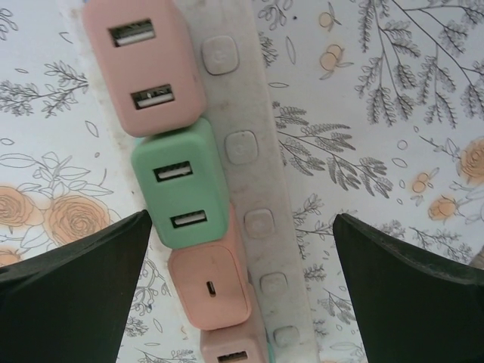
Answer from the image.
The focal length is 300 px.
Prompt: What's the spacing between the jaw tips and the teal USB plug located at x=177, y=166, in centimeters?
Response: 5.9 cm

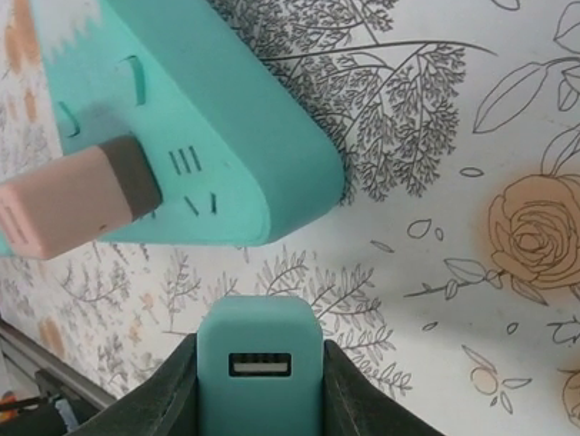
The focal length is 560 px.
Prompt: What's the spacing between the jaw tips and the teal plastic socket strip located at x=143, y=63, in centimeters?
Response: 9.0 cm

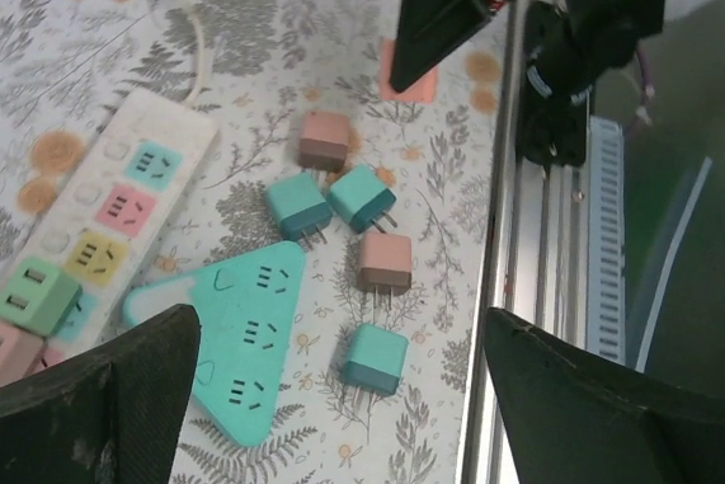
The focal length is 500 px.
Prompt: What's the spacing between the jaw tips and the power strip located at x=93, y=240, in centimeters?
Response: 27.6 cm

